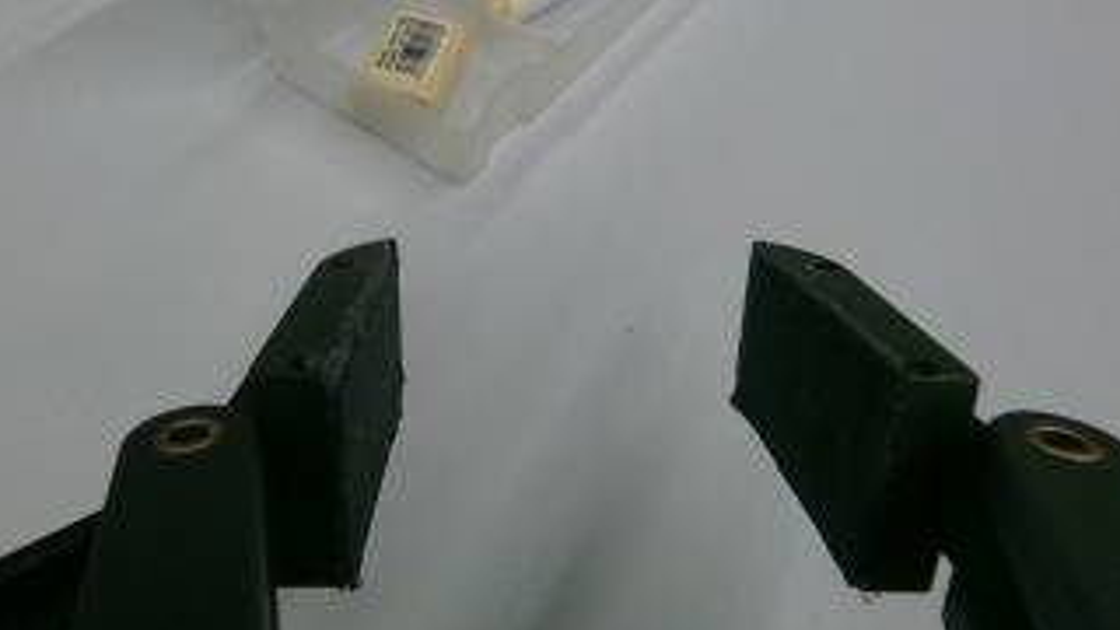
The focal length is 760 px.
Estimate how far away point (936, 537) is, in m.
0.07
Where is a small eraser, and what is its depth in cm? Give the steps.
Location: (418, 54)
Endpoints: (382, 35), (457, 73)
Apparent size = √((457 − 382)² + (73 − 35)²) = 84 px
Real size ≈ 2.3 cm
Depth = focal length × real size / apparent size = 760 × 2.3 / 84 = 20.8 cm
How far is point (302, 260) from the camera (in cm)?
18.0
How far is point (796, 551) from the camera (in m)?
0.14
